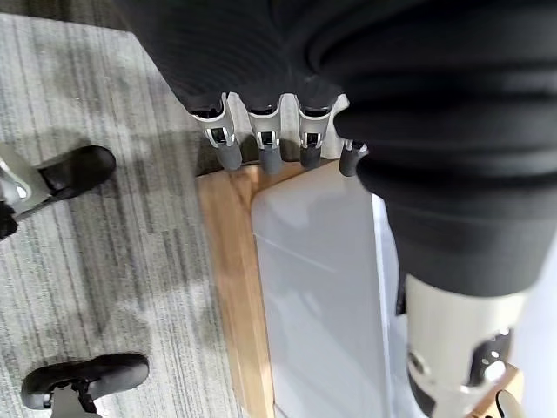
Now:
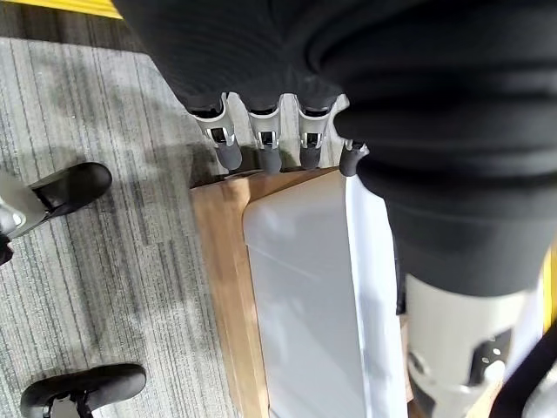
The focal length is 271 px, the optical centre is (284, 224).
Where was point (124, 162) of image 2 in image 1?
[129, 147]
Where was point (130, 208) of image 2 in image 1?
[134, 195]
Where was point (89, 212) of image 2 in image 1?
[92, 198]
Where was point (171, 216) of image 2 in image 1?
[176, 204]
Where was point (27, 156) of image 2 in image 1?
[30, 137]
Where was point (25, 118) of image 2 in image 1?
[28, 98]
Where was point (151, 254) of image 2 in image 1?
[156, 243]
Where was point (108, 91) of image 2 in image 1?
[113, 72]
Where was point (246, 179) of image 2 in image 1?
[254, 168]
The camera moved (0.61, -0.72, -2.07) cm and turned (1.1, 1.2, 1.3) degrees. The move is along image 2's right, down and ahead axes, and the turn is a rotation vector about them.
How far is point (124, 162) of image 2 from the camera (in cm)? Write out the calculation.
Same point in image 1: (129, 147)
Lens distortion: small
With the camera's turn undone = (129, 147) rotated by (-1.1, -1.2, -1.3) degrees = (121, 155)
Disparity in y = 155 - 162 = -7 px, too small to triangulate
Estimated depth ≈ 51.9 cm
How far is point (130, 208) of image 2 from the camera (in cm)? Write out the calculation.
Same point in image 1: (134, 195)
Lens distortion: small
With the camera's turn undone = (134, 195) rotated by (-1.1, -1.2, -1.3) degrees = (126, 203)
Disparity in y = 203 - 208 = -5 px, too small to triangulate
Estimated depth ≈ 52.7 cm
